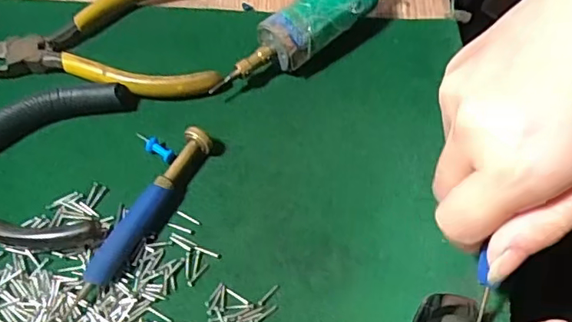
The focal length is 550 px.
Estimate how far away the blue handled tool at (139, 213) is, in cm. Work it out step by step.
Opposite edges: (207, 134), (81, 300)
True span across the line of sight ≈ 9.5 cm
Apparent span = sqrt((207 - 81)^2 + (300 - 134)^2) = 208 px
Depth = focal length * true span / apparent span = 550 * 9.5 / 208 = 25.1 cm
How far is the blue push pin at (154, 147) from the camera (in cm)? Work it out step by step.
Opposite edges: (137, 135), (173, 159)
True span across the line of sight ≈ 2.2 cm
Apparent span = sqrt((173 - 137)^2 + (159 - 135)^2) = 43 px
Depth = focal length * true span / apparent span = 550 * 2.2 / 43 = 28.1 cm
